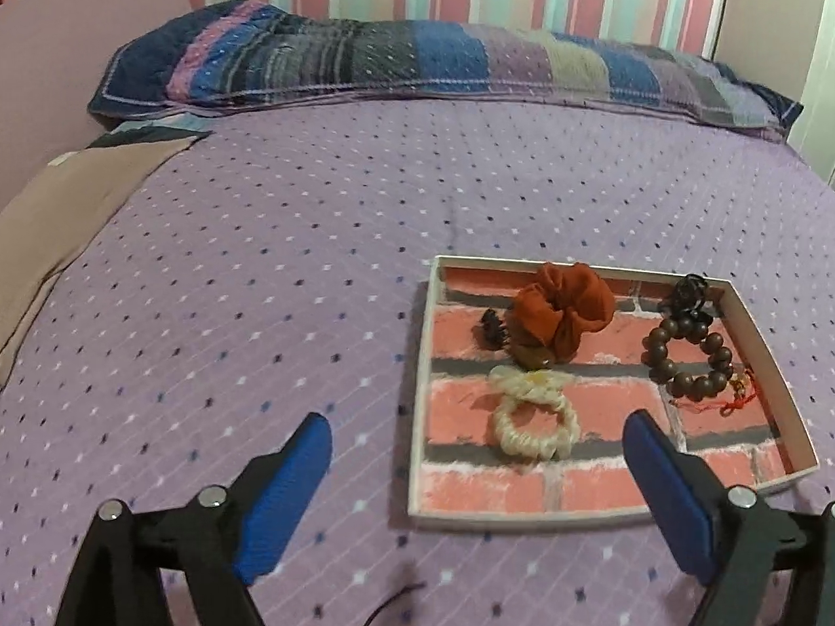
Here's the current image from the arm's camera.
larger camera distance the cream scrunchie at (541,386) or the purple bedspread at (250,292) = The purple bedspread
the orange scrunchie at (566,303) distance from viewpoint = 0.331 m
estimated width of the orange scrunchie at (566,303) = 0.072 m
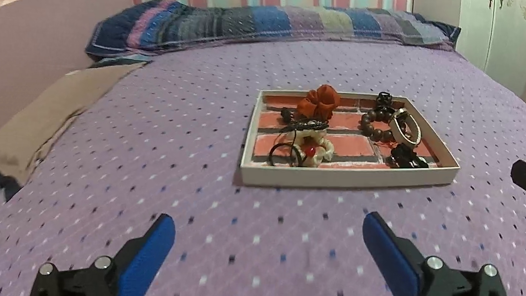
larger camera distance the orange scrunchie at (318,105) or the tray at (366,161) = The orange scrunchie
